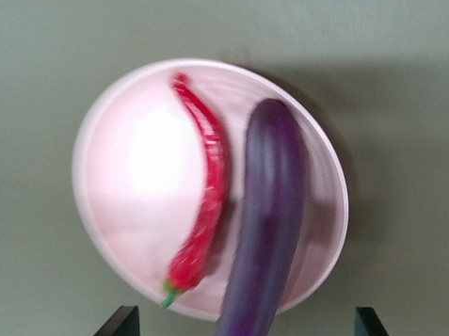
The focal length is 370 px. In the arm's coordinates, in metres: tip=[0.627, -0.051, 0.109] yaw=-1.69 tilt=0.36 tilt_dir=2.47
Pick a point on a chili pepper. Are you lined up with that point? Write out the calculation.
Chili pepper: at (205, 202)
Going straight down, the gripper lands at: (273, 239)
Gap right in the image ~ -0.060 m
Gap up in the image ~ -0.001 m
Image right, in the arm's axes = (cos(yaw), sin(yaw)) = (cos(-1.69), sin(-1.69)) = (-0.119, -0.993)
Image up, in the arm's axes = (-sin(yaw), cos(yaw)) = (0.993, -0.119)
Move = gap right * image right + gap up * image up = -0.060 * (-0.119, -0.993) + (-0.001) * (0.993, -0.119) = (0.006, 0.060) m
Goal = tip + move = (0.627, -0.051) + (0.006, 0.060) = (0.633, 0.009) m
Length of the move = sqrt(0.006**2 + 0.060**2) = 0.060 m
Lined up (within 0.02 m)? 0.060 >= 0.02, so no
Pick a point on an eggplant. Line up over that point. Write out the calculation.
Eggplant: at (260, 240)
Going straight down, the gripper lands at: (273, 239)
Gap right in the image ~ -0.008 m
Gap up in the image ~ -0.001 m
Image right, in the arm's axes = (cos(yaw), sin(yaw)) = (cos(-1.69), sin(-1.69)) = (-0.119, -0.993)
Image up, in the arm's axes = (-sin(yaw), cos(yaw)) = (0.993, -0.119)
Move = gap right * image right + gap up * image up = -0.008 * (-0.119, -0.993) + (-0.001) * (0.993, -0.119) = (0.000, 0.008) m
Goal = tip + move = (0.627, -0.051) + (0.000, 0.008) = (0.627, -0.043) m
Length of the move = sqrt(0.000**2 + 0.008**2) = 0.008 m
Lined up before the move (within 0.02 m)? 0.008 < 0.02, so yes
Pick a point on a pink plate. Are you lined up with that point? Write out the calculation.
Pink plate: at (118, 174)
Going straight down, the gripper lands at: (273, 239)
Gap right in the image ~ -0.129 m
Gap up in the image ~ 0.018 m
Image right, in the arm's axes = (cos(yaw), sin(yaw)) = (cos(-1.69), sin(-1.69)) = (-0.119, -0.993)
Image up, in the arm's axes = (-sin(yaw), cos(yaw)) = (0.993, -0.119)
Move = gap right * image right + gap up * image up = -0.129 * (-0.119, -0.993) + 0.018 * (0.993, -0.119) = (0.033, 0.126) m
Goal = tip + move = (0.627, -0.051) + (0.033, 0.126) = (0.660, 0.075) m
Length of the move = sqrt(0.033**2 + 0.126**2) = 0.130 m
Lined up (within 0.02 m)? 0.130 >= 0.02, so no
